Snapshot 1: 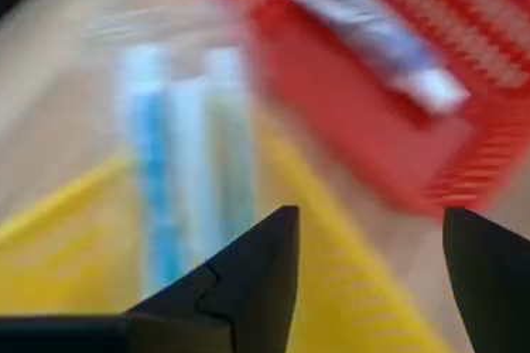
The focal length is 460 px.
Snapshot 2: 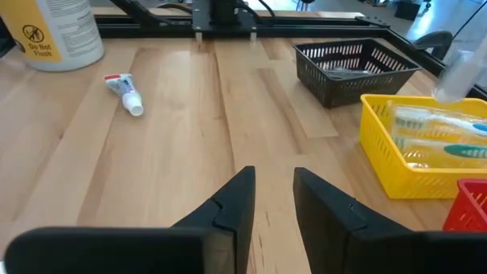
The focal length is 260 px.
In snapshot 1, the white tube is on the right.
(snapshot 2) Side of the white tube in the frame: left.
